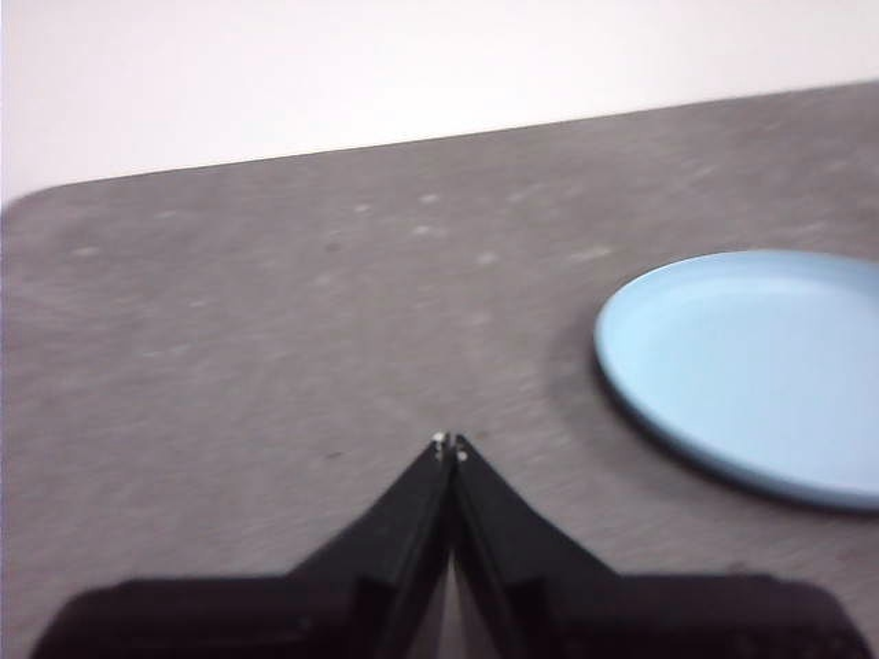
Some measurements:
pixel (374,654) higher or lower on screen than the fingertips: lower
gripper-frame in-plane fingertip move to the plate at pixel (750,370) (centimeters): right 15.7, down 6.4
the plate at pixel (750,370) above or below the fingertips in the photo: above
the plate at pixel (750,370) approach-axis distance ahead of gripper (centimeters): 19.6
